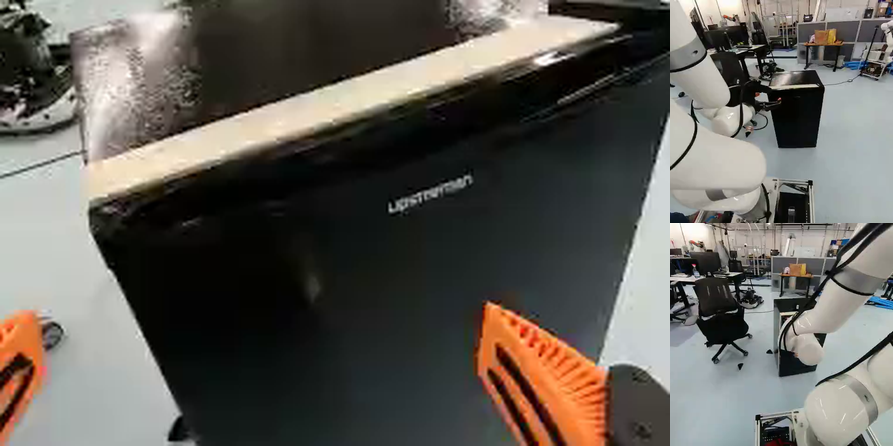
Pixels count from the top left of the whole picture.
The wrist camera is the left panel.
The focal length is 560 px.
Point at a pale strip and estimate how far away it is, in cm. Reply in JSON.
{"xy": [345, 113], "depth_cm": 39.8}
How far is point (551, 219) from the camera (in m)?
0.476
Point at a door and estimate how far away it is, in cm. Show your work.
Pixel: (429, 346)
Opposite edges: (190, 427), (636, 225)
Apparent span = sqrt((636 - 190)^2 + (427 - 225)^2) = 490 px
Physical span ≈ 45.0 cm
Depth = focal length * physical span / apparent span = 560 * 45.0 / 490 = 51.4 cm
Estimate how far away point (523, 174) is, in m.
0.436
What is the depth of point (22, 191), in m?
2.035
